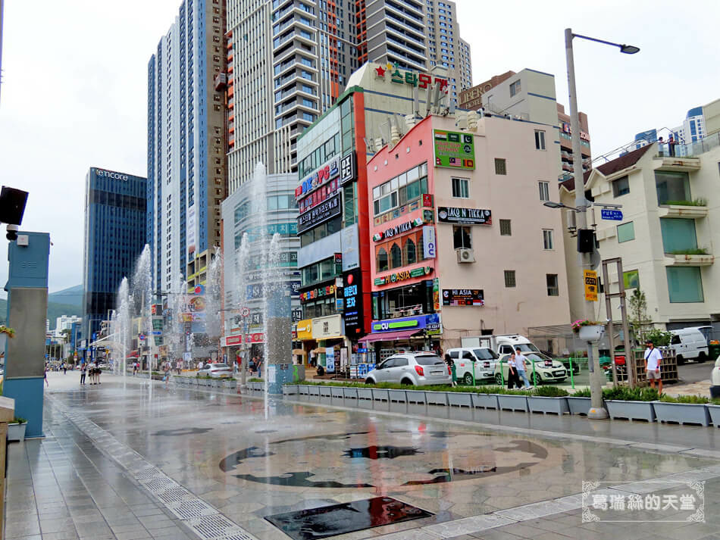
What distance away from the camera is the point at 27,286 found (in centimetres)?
1452

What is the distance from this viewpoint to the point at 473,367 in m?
22.2

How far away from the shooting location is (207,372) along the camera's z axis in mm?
45875

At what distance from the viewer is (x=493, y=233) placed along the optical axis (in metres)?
42.7

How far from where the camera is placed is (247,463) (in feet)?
34.1

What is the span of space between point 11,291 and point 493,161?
3599 centimetres

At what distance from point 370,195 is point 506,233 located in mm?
11917

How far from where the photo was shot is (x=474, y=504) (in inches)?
272

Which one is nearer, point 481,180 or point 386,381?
point 386,381

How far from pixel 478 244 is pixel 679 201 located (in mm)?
13219

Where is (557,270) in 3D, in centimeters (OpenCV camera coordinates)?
(1561, 6, 4522)

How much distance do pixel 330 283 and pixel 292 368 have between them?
24.9m

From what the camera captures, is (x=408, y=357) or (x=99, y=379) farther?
(x=99, y=379)

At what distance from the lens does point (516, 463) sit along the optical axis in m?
9.38

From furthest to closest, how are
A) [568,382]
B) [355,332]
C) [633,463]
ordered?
[355,332]
[568,382]
[633,463]

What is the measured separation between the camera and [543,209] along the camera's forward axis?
45219 mm

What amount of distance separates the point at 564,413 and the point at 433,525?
34.1 ft

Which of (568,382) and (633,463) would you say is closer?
(633,463)

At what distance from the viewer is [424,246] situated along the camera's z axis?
4028cm

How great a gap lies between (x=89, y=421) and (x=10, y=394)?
564 cm

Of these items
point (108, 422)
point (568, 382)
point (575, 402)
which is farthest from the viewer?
point (568, 382)

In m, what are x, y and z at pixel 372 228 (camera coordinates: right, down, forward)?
(1.04, -3.46, 47.47)

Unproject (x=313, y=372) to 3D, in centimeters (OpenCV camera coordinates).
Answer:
(-437, 959, 5359)
